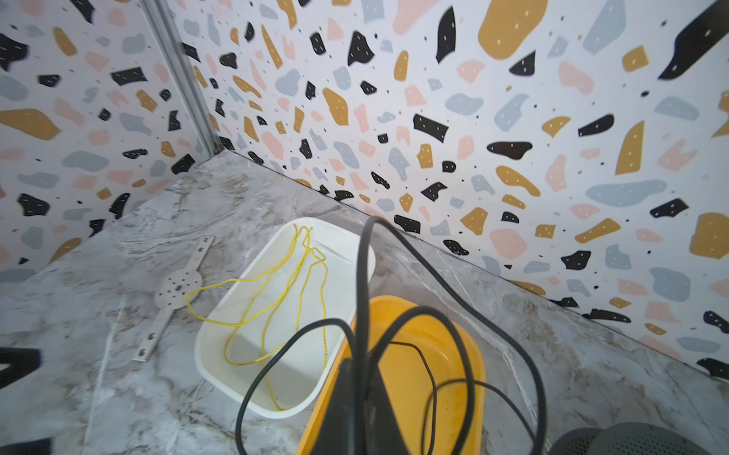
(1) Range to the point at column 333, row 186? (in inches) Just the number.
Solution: 21.7
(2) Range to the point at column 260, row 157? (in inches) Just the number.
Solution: 24.2
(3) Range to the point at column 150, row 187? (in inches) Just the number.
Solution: 22.9
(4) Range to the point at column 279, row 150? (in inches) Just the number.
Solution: 22.4
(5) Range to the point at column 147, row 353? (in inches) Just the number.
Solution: 13.5
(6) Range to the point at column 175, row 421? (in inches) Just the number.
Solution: 12.0
